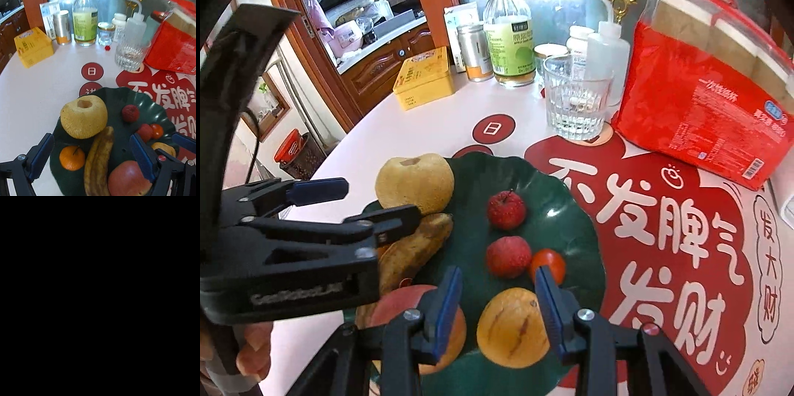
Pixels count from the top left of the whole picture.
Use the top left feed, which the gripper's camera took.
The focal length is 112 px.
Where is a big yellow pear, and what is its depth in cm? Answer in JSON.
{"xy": [84, 121], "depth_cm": 14.3}
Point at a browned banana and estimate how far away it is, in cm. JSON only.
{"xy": [98, 173], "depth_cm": 13.9}
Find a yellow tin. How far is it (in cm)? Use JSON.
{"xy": [33, 46], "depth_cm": 25.3}
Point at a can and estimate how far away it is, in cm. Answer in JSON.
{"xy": [62, 29], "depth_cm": 27.6}
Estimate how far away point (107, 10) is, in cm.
28.8
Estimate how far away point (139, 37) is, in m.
0.266
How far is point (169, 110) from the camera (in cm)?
22.9
